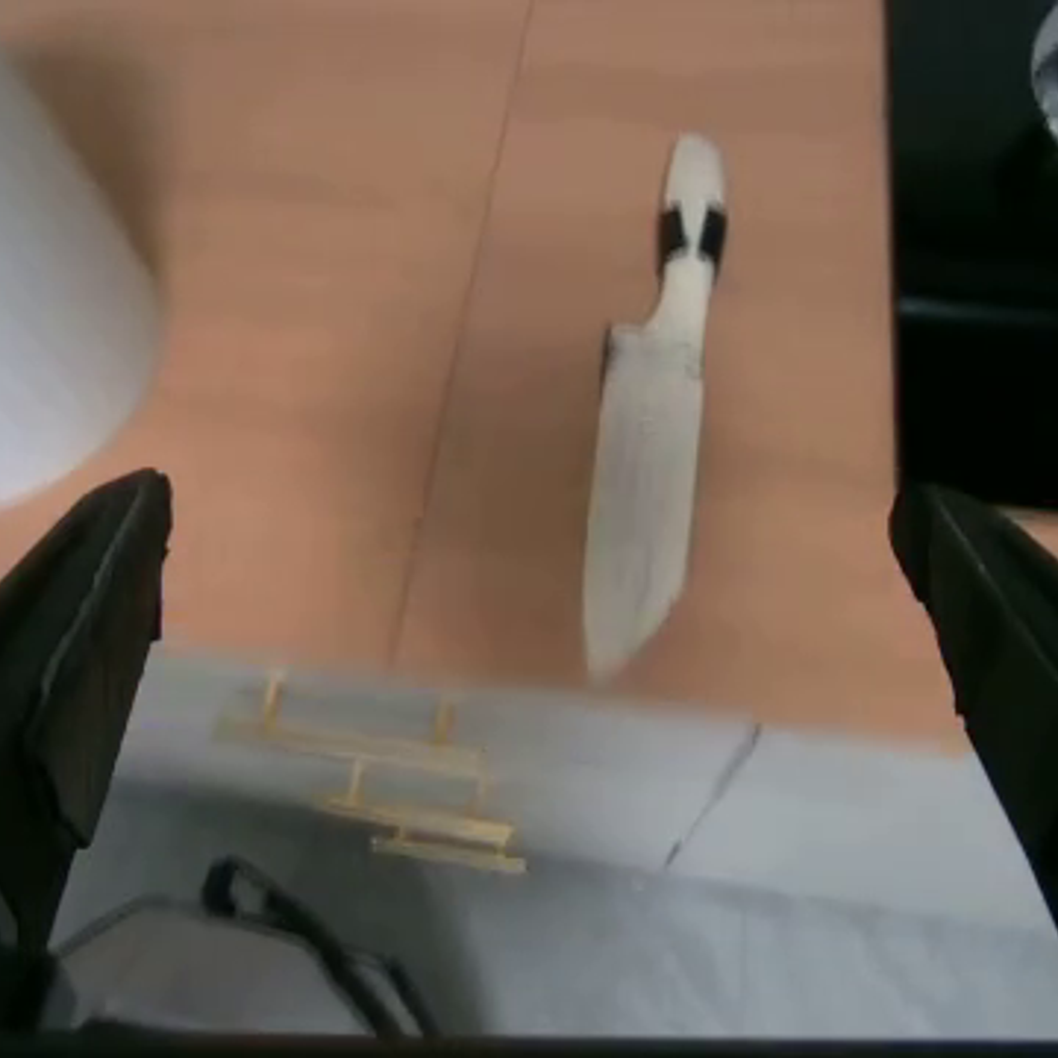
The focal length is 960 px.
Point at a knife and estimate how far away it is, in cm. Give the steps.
Pixel: (636, 504)
Opposite edges: (603, 403), (699, 414)
Apparent size = sqrt((699 - 603)^2 + (414 - 403)^2) = 97 px
Actual size ≈ 4.2 cm
Distance from the camera = focal length * actual size / apparent size = 960 * 4.2 / 97 = 41.6 cm
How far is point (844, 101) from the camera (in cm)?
50.9
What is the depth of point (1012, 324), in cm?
43.0
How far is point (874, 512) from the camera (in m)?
0.395
